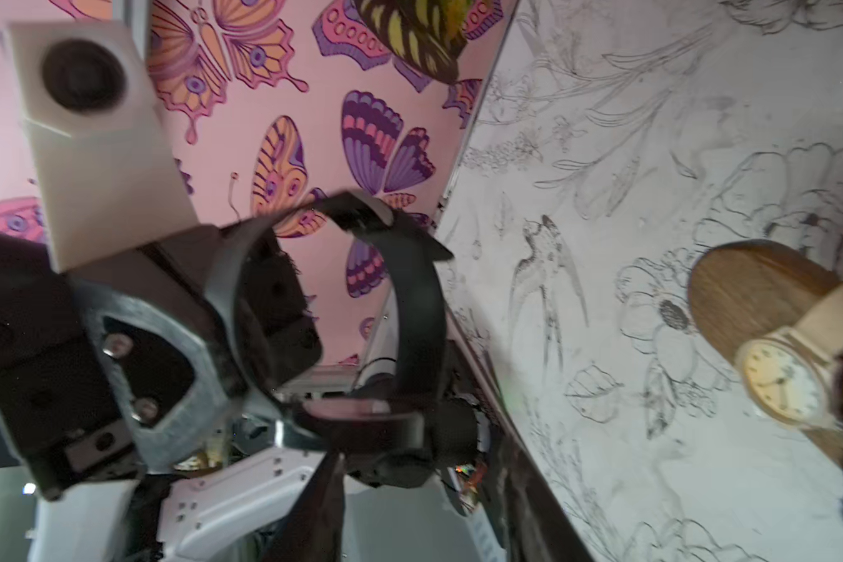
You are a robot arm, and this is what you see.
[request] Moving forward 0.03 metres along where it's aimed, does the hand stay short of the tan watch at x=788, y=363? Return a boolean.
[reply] True
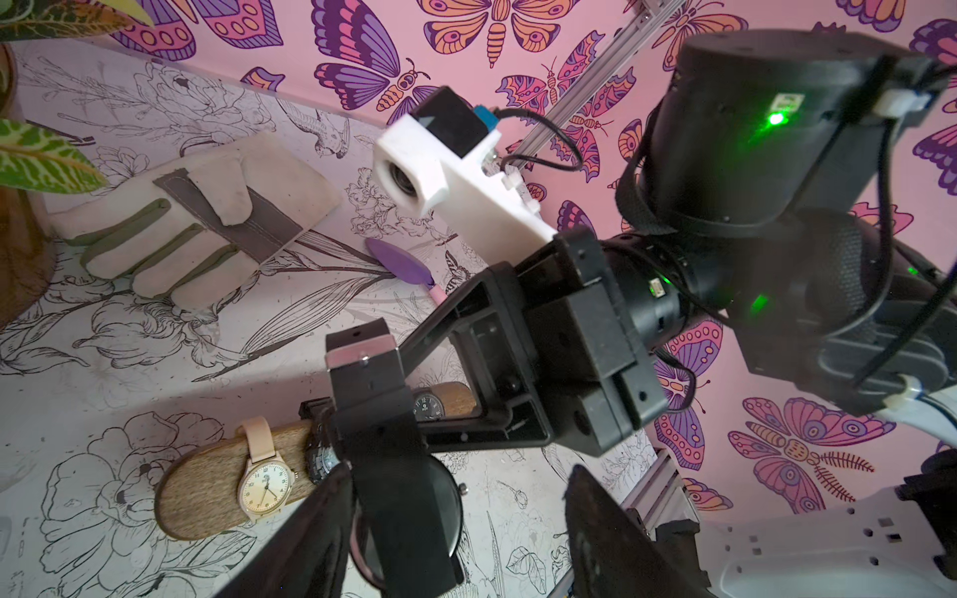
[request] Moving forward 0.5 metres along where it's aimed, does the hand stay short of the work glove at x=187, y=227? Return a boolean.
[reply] False
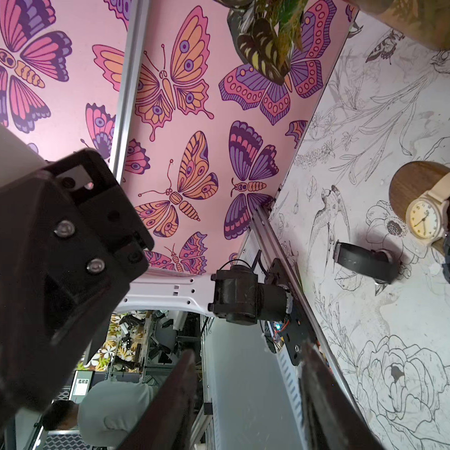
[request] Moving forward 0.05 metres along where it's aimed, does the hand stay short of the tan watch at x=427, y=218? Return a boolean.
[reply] True
